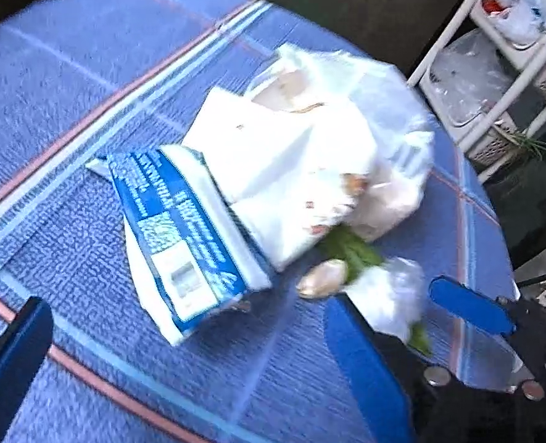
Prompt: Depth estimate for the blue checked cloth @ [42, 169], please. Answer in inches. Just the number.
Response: 7.6

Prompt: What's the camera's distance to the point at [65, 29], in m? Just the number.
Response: 0.261

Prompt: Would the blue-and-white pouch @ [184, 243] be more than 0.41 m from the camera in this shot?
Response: no

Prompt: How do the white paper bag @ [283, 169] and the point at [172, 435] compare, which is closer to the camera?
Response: point at [172, 435]

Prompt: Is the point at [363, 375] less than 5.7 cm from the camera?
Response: no

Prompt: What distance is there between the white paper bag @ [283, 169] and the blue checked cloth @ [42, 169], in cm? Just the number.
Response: 14.0

